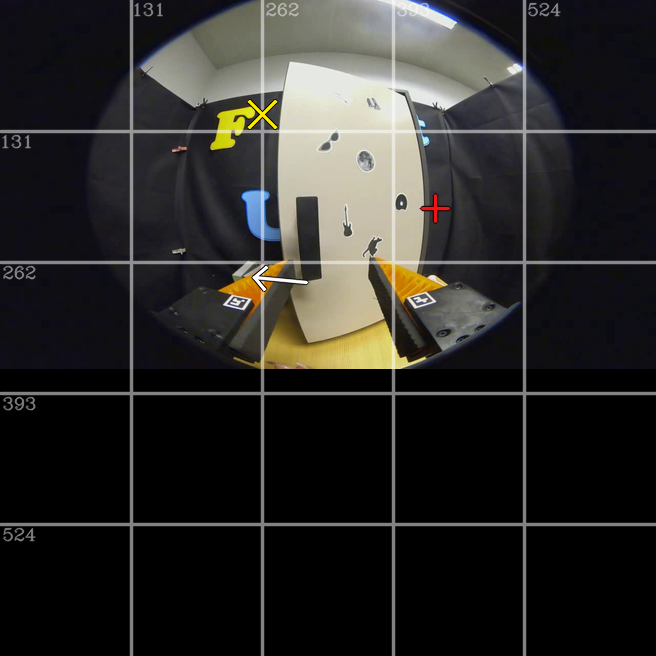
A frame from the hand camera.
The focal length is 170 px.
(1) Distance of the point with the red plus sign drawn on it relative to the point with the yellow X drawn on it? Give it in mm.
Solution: 1189
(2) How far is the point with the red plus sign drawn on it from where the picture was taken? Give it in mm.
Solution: 898
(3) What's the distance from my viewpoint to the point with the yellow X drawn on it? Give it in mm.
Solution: 765
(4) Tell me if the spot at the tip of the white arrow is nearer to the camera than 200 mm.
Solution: Yes
